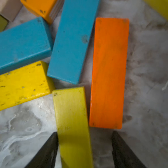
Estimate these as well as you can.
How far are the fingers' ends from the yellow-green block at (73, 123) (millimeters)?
22 millimeters
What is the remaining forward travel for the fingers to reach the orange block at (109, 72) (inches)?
0.6 inches
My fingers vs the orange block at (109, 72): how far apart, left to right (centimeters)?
right: 2.0 centimeters
